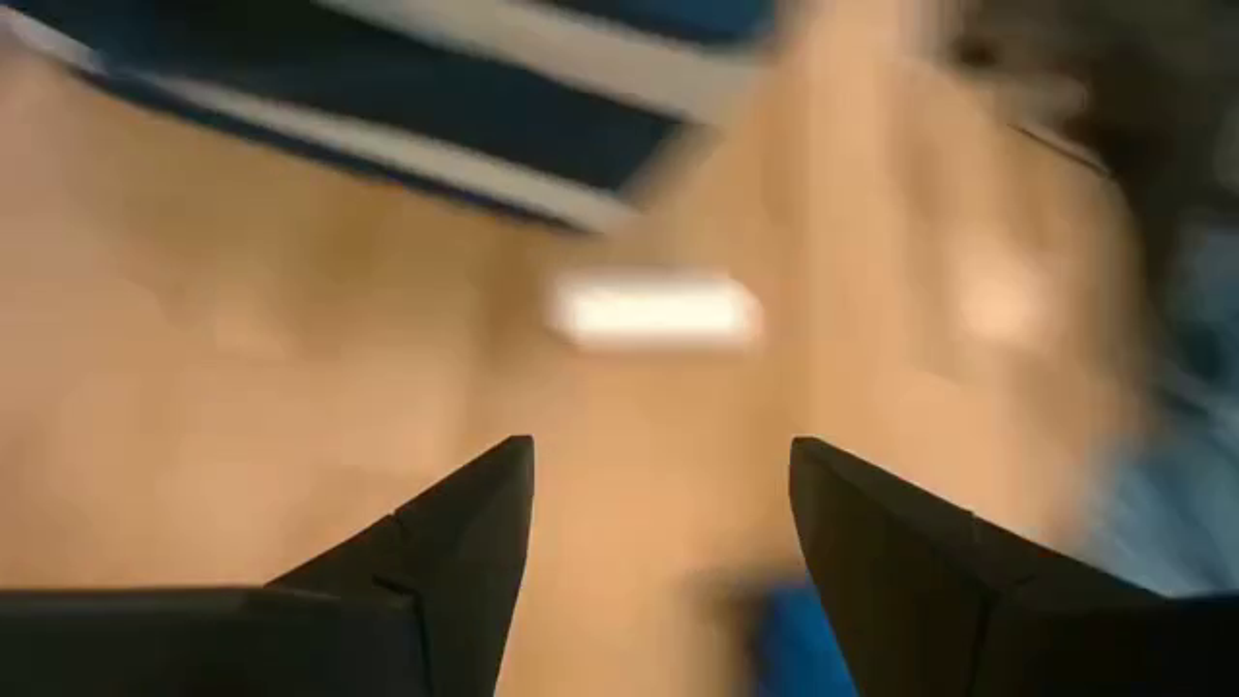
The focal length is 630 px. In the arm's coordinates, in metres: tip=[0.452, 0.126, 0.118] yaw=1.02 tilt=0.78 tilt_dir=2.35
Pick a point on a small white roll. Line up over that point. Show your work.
Small white roll: at (622, 310)
Where the gripper would land: (561, 535)
Offset right in the image ≈ 0.017 m
Offset up in the image ≈ 0.082 m
Image right, in the arm's axes = (cos(yaw), sin(yaw)) = (cos(1.02), sin(1.02)) = (0.523, 0.852)
Image up, in the arm's axes = (-sin(yaw), cos(yaw)) = (-0.852, 0.523)
Move = offset right * image right + offset up * image up = 0.017 * (0.523, 0.852) + 0.082 * (-0.852, 0.523) = (-0.061, 0.057) m
Target = tip + move = (0.452, 0.126) + (-0.061, 0.057) = (0.391, 0.183) m
Length of the move = sqrt((-0.061)^2 + 0.057^2) = 0.083 m
Lined up already (within 0.02 m)? 0.083 >= 0.02, so no
